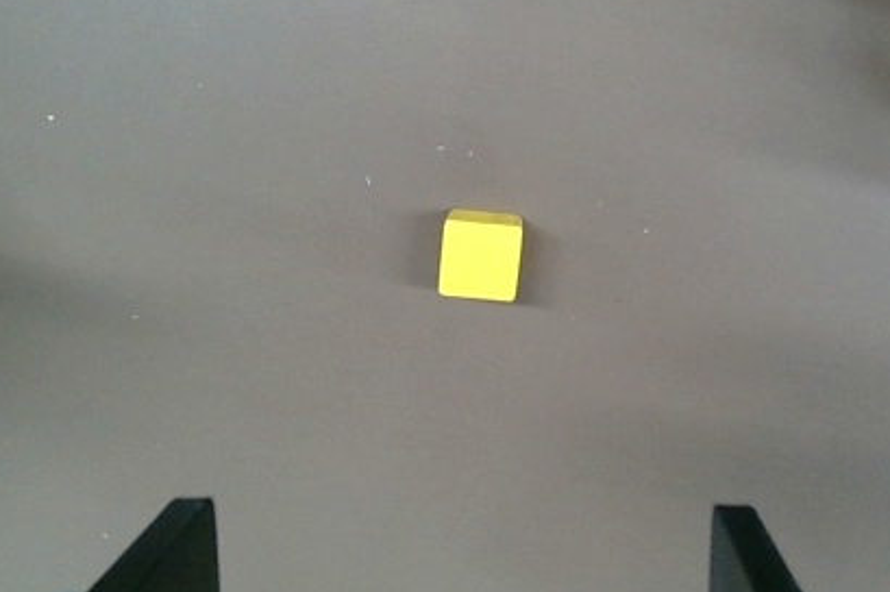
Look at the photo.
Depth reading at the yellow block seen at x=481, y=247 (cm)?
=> ~53.3 centimetres
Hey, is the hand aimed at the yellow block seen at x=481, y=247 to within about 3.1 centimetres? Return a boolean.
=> true
